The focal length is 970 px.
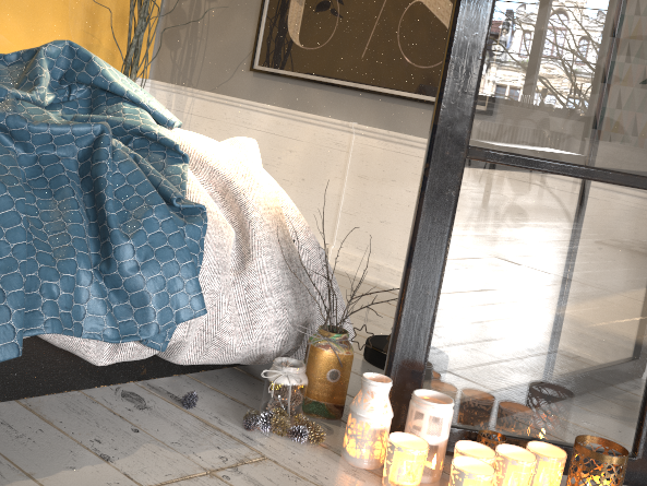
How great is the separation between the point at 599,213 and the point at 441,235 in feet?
1.12

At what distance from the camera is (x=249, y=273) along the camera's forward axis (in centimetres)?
225

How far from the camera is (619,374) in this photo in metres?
2.15

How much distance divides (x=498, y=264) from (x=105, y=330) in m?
0.83

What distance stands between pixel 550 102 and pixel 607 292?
16.7 inches

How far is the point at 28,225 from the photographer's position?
1871mm

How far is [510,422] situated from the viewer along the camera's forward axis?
2.16m

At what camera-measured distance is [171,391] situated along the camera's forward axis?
7.32ft

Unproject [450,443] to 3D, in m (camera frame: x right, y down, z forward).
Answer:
(0.27, 0.42, 2.14)

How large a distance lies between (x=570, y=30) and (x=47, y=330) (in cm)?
121

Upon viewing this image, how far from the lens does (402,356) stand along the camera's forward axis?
2.10m

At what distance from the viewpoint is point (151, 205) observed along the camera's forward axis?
6.68ft

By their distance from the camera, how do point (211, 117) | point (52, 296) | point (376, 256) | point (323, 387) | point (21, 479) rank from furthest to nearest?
point (211, 117) → point (376, 256) → point (323, 387) → point (52, 296) → point (21, 479)

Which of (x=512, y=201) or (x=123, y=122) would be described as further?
(x=123, y=122)

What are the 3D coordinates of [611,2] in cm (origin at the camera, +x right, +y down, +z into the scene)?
(60, -50, 200)

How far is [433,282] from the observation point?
2.08 metres

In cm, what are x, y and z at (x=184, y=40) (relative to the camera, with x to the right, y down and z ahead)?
(-67, -98, 458)

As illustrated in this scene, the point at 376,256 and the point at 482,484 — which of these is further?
the point at 376,256

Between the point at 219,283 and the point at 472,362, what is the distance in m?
0.57

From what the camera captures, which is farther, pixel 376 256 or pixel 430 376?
pixel 376 256

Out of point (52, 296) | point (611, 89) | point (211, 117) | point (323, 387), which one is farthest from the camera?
point (211, 117)

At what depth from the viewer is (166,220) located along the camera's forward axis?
204 cm

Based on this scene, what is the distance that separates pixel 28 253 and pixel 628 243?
4.06 feet
